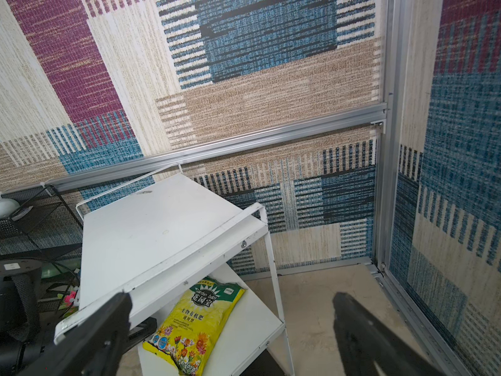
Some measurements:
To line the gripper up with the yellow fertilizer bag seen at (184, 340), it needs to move 3.0 in to the left.
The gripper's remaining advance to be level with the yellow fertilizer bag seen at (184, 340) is 5.0 in.
